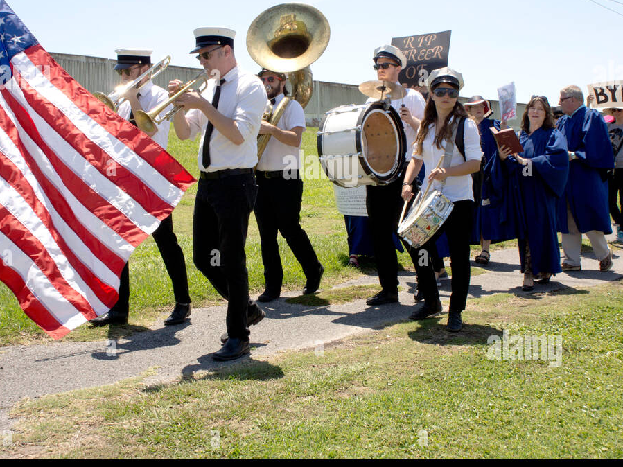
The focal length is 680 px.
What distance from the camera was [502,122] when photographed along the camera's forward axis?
11205mm

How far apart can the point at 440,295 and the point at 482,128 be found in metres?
2.94

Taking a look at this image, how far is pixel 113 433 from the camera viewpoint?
142 inches

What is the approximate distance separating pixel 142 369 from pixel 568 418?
9.26ft

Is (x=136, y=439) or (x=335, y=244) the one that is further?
(x=335, y=244)

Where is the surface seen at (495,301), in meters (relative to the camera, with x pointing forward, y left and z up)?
(7.05, -1.90, -0.70)

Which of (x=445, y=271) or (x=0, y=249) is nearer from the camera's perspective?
(x=0, y=249)

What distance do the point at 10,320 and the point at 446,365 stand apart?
3.68 m

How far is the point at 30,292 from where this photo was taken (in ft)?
13.3

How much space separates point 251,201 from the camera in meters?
5.12

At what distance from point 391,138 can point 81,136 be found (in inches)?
134

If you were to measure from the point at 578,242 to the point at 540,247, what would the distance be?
1.72m

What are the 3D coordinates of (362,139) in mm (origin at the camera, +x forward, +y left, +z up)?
(6560, -489, 908)

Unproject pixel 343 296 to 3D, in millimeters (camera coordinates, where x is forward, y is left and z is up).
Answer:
(7413, -345, -681)

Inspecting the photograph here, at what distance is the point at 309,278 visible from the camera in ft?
24.5

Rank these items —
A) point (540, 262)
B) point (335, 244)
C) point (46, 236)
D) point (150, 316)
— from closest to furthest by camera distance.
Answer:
point (46, 236)
point (150, 316)
point (540, 262)
point (335, 244)

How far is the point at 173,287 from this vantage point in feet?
21.3

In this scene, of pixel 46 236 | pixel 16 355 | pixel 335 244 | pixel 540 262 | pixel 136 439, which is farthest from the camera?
pixel 335 244

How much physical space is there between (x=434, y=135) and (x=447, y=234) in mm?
900

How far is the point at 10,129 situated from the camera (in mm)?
4318

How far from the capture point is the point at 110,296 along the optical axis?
14.3 ft

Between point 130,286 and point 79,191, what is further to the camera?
point 130,286

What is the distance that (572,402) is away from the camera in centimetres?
400
